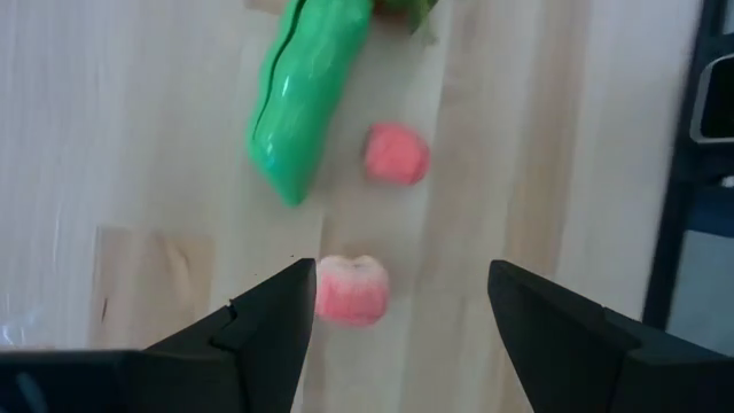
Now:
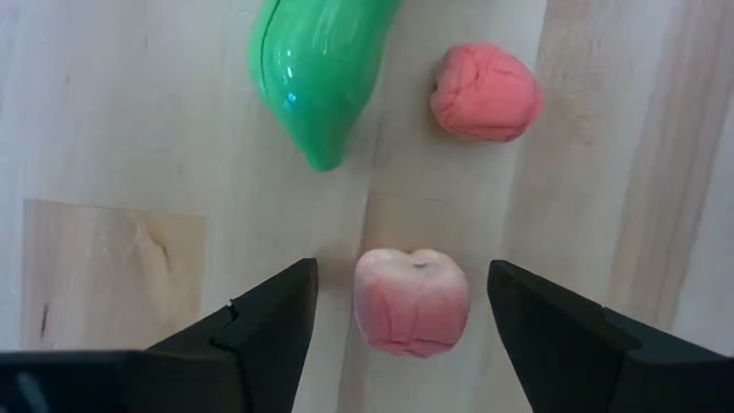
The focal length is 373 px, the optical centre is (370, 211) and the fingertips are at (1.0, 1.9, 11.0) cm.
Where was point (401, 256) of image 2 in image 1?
[346, 260]
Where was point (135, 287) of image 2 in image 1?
[166, 285]
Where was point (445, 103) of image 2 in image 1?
[370, 162]
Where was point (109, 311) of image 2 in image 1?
[148, 302]
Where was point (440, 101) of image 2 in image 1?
[368, 161]
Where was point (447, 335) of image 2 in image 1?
[375, 311]
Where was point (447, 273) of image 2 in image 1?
[374, 270]
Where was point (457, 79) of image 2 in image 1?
[376, 148]
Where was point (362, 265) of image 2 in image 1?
[320, 267]
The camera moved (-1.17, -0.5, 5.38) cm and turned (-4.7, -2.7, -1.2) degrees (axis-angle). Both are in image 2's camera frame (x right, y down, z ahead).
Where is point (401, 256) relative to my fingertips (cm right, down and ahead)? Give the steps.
Match in image 1: (346, 260)
Lens distortion: small
With the camera's turn undone = (346, 260) rotated by (4.7, 2.7, 1.2) degrees = (363, 229)
Shift in x = 363 − 401 = -38 px
Pixels from centre = 363 − 370 = -7 px
Depth = (focal length × move right − pixels from centre × move ahead) / shift = (373 × (-1.17) − (-7) × 5.38) / (-38) = (-436.41 − (-37.66)) / (-38) = -398.75 / (-38) = 10.5 cm
Right of the camera = (x − centre x) × depth / focal length = (401 − 370) × 10.5 / 373 = 0.9 cm
Down from the camera = (y − centre y) × depth / focal length = (256 − 211) × 10.5 / 373 = 1.3 cm
From the fingertips = (right, down, depth) − fingertips = (0.9, 1.3, 10.5) − (1.0, 1.9, 11.0) = (-0.1, -0.6, -0.5) cm
If I closed now, would that point be between the fingertips? yes
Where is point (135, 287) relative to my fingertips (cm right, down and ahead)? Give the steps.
Match in image 1: (166, 285)
Lens distortion: small
With the camera's turn undone = (166, 285) rotated by (4.7, 2.7, 1.2) degrees = (189, 248)
Shift in x = 189 − 135 = 54 px
Pixels from centre = 189 − 370 = -181 px
Depth = (focal length × move right − pixels from centre × move ahead) / shift = (373 × (-1.17) − (-181) × 5.38) / 54 = (-436.41 − (-973.78)) / 54 = 537.37 / 54 = 10.0 cm
Right of the camera = (x − centre x) × depth / focal length = (135 − 370) × 10.0 / 373 = -6.3 cm
Down from the camera = (y − centre y) × depth / focal length = (287 − 211) × 10.0 / 373 = 2.0 cm
From the fingertips = (right, down, depth) − fingertips = (-6.3, 2.0, 10.0) − (1.0, 1.9, 11.0) = (-7.3, 0.1, -1.0) cm
If I closed now, would that point be between the fingertips? no
